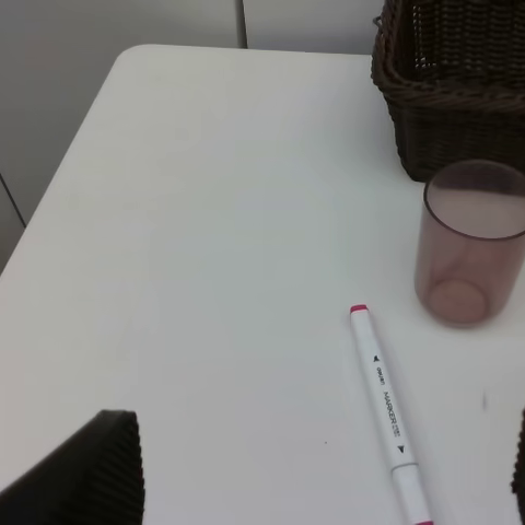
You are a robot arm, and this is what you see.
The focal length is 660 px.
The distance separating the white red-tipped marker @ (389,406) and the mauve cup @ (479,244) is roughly 99mm.
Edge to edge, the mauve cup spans 59mm.
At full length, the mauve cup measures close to 100mm.
